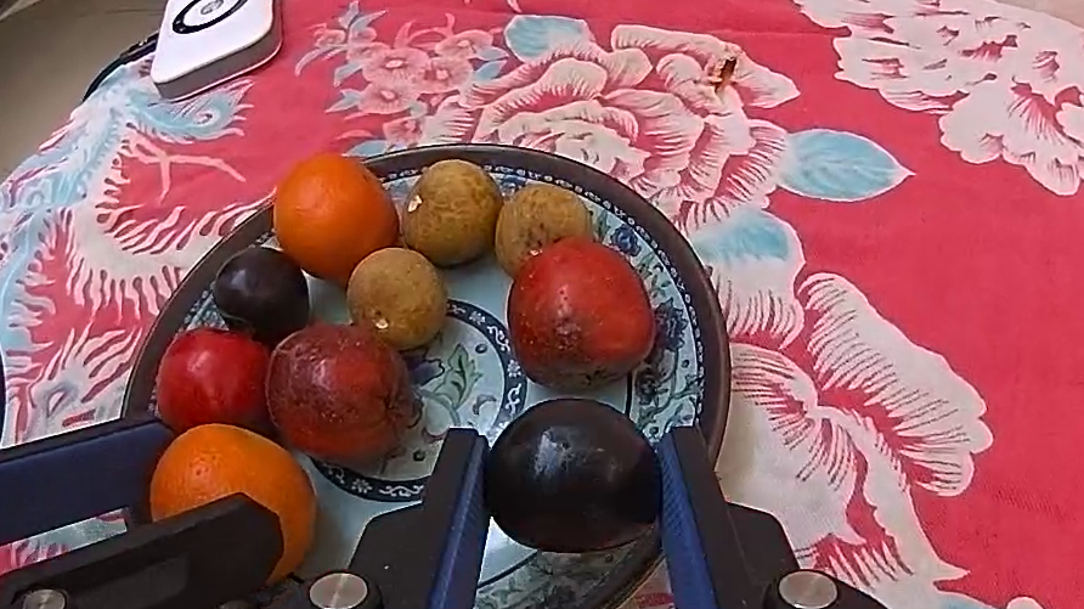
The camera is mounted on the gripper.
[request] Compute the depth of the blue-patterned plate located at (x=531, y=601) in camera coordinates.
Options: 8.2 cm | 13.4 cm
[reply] 13.4 cm
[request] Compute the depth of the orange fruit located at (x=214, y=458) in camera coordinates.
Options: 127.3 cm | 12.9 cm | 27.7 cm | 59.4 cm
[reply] 12.9 cm
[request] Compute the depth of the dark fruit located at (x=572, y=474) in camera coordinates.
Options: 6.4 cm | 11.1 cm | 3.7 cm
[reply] 11.1 cm
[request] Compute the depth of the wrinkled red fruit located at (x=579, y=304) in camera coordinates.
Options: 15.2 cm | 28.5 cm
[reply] 15.2 cm
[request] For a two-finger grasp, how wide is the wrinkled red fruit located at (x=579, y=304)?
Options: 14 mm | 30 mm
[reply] 30 mm
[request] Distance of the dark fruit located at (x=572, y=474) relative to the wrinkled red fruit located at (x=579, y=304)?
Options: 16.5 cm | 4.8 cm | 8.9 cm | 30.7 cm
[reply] 4.8 cm
